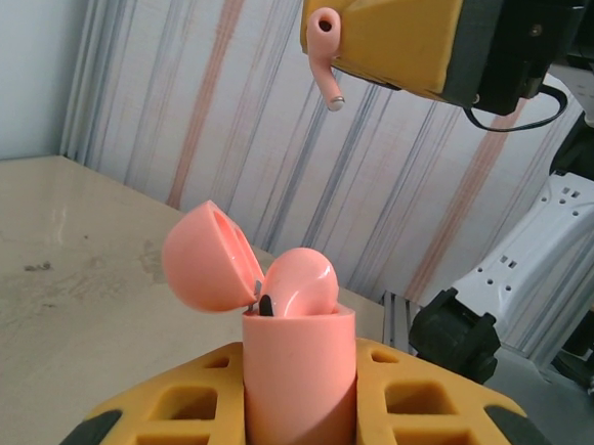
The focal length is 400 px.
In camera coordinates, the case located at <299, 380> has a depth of 6.5 cm.
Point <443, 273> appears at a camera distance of 75.7 cm.
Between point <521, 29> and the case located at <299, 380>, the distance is 16.7 cm.
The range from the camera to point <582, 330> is 76.2 cm.
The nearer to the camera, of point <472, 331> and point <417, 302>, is point <472, 331>.
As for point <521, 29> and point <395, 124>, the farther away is point <395, 124>.
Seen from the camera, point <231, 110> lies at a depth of 77.3 cm.
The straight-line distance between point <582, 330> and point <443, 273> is 28.9 cm.
